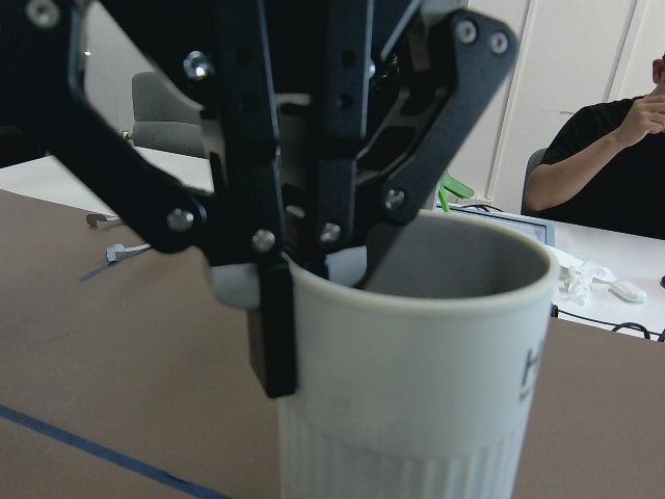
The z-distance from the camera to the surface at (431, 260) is 16.2 centimeters.
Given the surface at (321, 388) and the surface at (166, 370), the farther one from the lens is the surface at (166, 370).
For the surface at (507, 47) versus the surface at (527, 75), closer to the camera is the surface at (507, 47).
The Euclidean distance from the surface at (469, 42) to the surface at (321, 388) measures 9.4 centimeters.
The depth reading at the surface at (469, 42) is 11.9 centimeters.
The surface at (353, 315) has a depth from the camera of 10.9 centimeters.
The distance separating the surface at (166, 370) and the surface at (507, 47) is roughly 47.1 centimeters.
